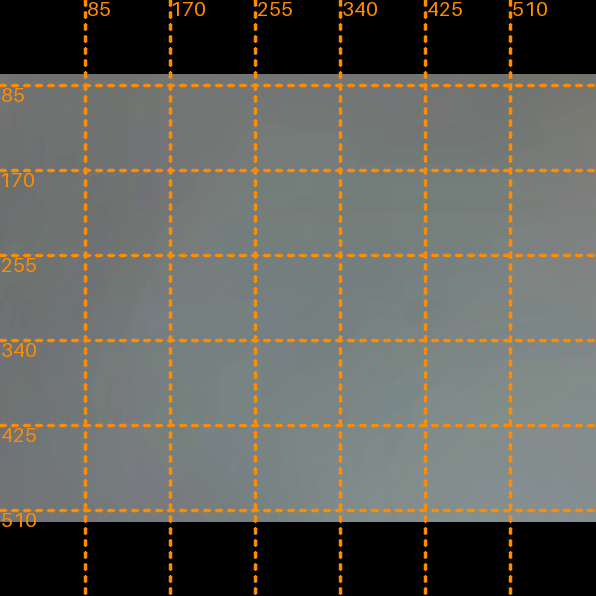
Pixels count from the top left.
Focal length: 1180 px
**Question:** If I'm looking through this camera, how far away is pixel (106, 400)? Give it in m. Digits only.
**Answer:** 0.260

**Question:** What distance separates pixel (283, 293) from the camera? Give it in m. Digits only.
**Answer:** 0.265

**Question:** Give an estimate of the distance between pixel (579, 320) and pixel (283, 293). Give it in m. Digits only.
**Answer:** 0.066

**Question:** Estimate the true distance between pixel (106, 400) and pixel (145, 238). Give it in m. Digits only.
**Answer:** 0.039

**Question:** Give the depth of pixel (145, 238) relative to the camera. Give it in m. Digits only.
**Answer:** 0.273

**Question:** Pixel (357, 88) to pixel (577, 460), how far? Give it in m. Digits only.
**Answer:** 0.101

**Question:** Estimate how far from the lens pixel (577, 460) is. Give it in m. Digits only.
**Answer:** 0.245

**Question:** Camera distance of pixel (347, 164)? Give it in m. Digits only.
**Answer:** 0.275

